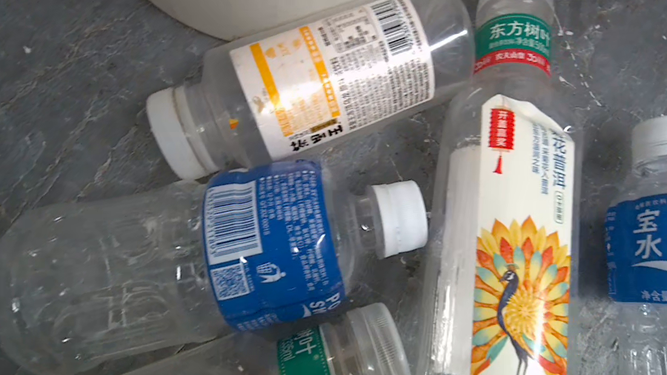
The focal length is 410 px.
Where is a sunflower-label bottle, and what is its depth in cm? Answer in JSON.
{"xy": [500, 266], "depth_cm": 15.7}
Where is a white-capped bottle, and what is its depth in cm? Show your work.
Position in the image: (335, 74)
Opposite edges: (154, 135), (471, 33)
Size in the image = √((471 − 154)² + (135 − 33)²) = 333 px
True size ≈ 14.7 cm
Depth = focal length × true size ÷ size in the image = 410 × 14.7 ÷ 333 = 18.1 cm
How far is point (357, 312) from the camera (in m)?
0.177
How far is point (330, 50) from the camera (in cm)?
17.6
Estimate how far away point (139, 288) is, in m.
0.145
